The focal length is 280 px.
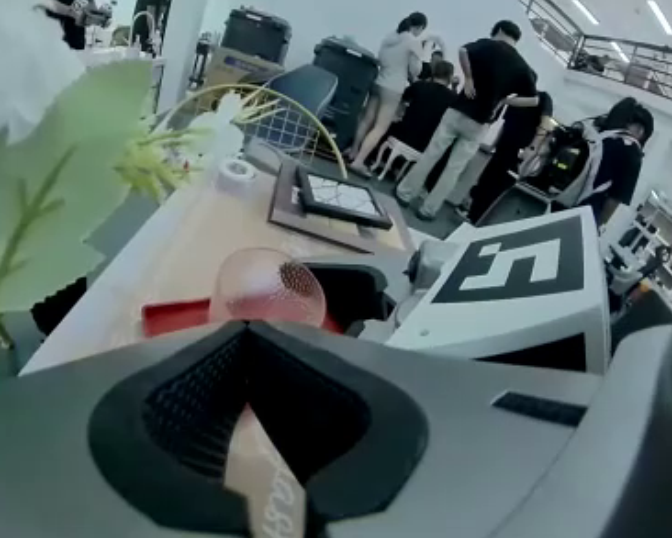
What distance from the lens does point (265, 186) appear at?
444mm

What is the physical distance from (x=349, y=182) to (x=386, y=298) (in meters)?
0.358

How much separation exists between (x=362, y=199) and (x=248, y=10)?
219.6 centimetres

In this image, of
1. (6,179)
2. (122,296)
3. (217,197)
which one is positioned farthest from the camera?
(217,197)

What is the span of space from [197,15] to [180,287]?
2.340 metres

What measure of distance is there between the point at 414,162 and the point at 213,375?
2762 millimetres

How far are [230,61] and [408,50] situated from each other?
156.9 centimetres

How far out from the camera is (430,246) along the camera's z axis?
0.150m

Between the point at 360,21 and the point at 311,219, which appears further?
the point at 360,21

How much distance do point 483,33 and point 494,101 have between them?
1.236 meters

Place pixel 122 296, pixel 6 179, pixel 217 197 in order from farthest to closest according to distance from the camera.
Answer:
pixel 217 197 → pixel 122 296 → pixel 6 179

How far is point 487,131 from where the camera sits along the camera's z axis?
83.54 inches

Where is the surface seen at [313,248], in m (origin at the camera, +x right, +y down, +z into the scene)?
(-0.031, -0.028, 0.397)

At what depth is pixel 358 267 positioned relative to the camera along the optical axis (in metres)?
0.203

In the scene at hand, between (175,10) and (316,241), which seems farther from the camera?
(175,10)

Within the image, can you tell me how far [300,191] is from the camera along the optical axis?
1.349 ft

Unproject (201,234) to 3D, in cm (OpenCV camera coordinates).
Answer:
(-16.2, -3.7, 31.1)

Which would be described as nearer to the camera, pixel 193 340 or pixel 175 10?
pixel 193 340

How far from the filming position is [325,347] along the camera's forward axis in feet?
0.314

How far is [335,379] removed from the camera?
79mm

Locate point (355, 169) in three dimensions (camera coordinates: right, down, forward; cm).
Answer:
(21.0, -90.5, 254.2)

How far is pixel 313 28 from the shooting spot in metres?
1.995

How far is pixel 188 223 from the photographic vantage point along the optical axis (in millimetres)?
309
